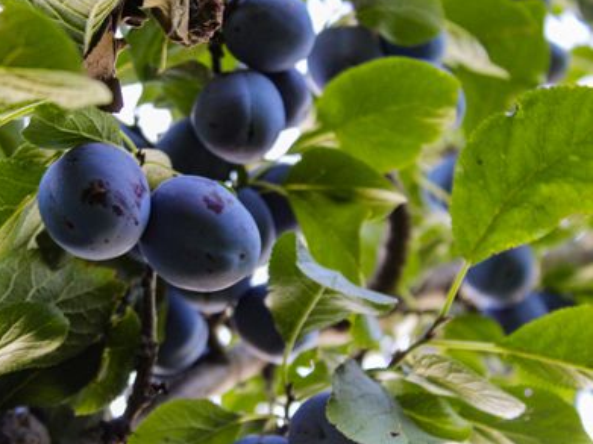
For my lab report, what is the width of the green leaf @ (385,111) (cm)? Roughly is fine. Number only. Answer: 4
distance camera the green leaf @ (385,111)
Use cm. Roughly is fine. Number only. Answer: 57
